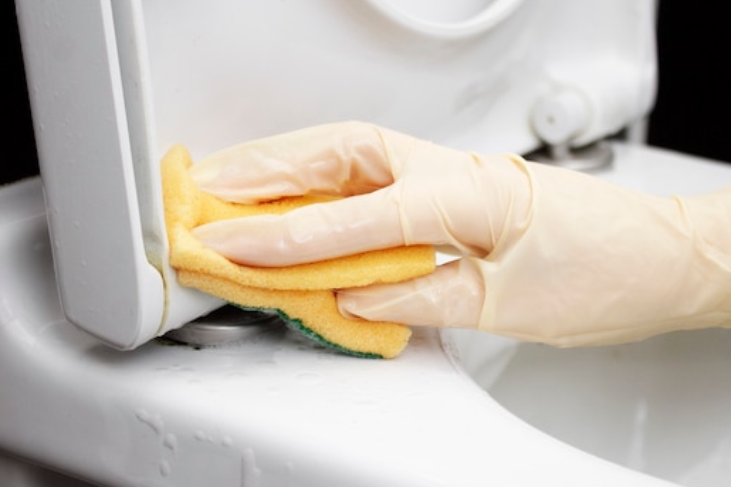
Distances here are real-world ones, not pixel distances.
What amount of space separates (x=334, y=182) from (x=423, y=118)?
234 mm

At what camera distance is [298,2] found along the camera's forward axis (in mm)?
637

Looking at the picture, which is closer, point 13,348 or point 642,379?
point 13,348

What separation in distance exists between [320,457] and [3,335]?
0.21m

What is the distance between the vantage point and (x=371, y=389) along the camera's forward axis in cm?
54

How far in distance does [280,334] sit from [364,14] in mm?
228

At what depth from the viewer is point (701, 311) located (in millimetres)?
619

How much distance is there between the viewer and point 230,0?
0.60 meters

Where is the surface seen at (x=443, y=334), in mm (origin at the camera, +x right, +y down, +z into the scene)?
(49, 57, 619)

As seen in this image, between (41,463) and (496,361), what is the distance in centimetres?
34

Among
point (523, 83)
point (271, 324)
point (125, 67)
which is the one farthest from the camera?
point (523, 83)

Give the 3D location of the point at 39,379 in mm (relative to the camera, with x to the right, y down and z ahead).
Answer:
(-185, 77, 564)

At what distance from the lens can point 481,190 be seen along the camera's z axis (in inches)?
21.7

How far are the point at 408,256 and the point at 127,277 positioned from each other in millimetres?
152

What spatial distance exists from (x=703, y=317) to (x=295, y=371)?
10.4 inches

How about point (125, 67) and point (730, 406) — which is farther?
point (730, 406)

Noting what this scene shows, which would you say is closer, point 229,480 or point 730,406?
point 229,480

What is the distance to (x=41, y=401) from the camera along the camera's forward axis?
0.57 metres

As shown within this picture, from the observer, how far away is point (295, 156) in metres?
0.56

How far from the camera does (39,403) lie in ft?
1.86

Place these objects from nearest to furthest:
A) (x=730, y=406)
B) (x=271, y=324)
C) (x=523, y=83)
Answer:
(x=271, y=324) → (x=730, y=406) → (x=523, y=83)

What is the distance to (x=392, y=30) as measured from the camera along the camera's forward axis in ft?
2.29

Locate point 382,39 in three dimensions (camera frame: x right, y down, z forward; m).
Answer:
(0.01, -0.14, 0.70)
